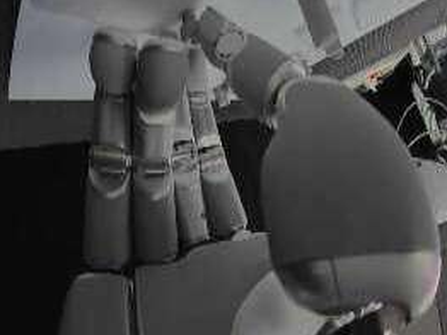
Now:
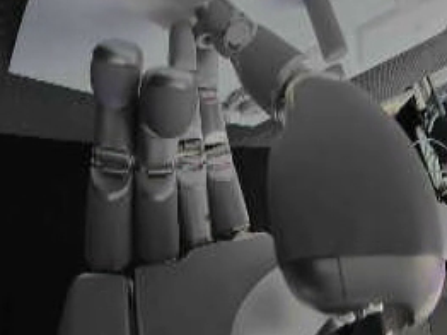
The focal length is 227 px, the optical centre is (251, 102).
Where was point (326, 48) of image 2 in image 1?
[318, 36]
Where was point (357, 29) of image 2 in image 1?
[350, 1]
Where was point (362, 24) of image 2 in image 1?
out of view
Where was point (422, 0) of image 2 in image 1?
out of view
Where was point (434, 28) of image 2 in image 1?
out of view
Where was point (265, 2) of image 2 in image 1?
out of view
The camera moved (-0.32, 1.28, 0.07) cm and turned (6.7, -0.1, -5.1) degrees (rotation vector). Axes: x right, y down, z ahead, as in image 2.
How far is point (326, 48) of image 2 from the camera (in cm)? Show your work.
Same point in image 1: (318, 36)
Lens distortion: too large to triangulate
Depth by eye ~ 12.2 cm
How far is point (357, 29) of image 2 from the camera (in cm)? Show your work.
Same point in image 1: (350, 1)
Lens distortion: too large to triangulate
Depth by eye ~ 21.7 cm
